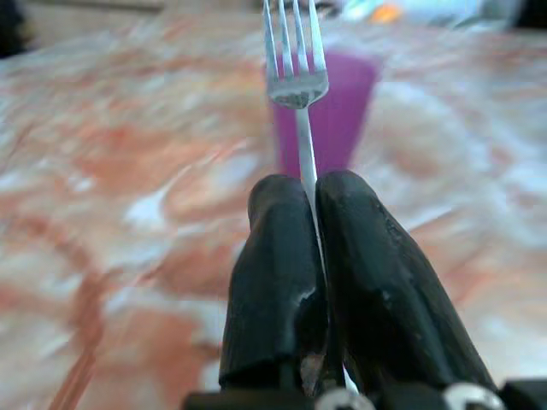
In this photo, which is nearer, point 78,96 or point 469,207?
point 469,207

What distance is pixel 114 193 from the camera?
0.258m

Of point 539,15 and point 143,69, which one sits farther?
point 539,15

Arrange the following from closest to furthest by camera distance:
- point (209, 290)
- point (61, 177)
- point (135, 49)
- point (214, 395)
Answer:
1. point (214, 395)
2. point (209, 290)
3. point (61, 177)
4. point (135, 49)

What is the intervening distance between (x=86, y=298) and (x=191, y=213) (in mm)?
83

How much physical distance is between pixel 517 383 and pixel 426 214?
183mm

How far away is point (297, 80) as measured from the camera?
127 millimetres

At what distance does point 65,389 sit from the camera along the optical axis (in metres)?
0.150

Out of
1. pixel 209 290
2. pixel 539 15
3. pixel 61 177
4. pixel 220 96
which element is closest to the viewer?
pixel 209 290

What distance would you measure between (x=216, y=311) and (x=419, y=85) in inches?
14.91

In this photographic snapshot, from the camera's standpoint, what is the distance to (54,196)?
255 millimetres

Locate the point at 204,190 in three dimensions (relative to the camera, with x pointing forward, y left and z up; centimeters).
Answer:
(25.9, 5.1, 0.9)

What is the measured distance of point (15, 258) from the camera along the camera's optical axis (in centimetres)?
20.9

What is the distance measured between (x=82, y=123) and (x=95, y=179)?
0.115m

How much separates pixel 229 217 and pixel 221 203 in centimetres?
1.6

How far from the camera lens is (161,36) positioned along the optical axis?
0.650 m

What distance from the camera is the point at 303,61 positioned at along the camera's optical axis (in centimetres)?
13.0

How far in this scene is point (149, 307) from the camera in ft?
0.594

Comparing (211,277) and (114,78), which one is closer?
(211,277)

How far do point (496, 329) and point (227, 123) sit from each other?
0.275 metres

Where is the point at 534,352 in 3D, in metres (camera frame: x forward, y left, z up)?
(0.158, -0.121, -0.069)

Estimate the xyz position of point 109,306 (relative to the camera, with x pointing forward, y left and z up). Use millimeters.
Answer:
(182, 86, -55)

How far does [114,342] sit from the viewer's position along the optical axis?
16.6 centimetres
